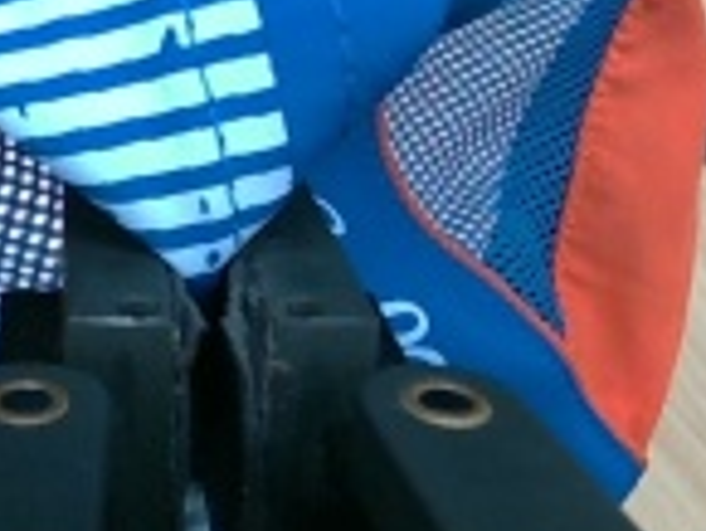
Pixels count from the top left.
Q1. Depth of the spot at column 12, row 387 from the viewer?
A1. ~71 millimetres.

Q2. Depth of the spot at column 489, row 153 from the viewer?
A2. ~146 millimetres.

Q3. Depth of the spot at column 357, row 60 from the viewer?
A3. ~100 millimetres.

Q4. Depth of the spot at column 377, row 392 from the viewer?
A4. ~76 millimetres.

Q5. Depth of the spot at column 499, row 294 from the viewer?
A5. ~144 millimetres.

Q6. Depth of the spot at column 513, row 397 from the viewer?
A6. ~77 millimetres.

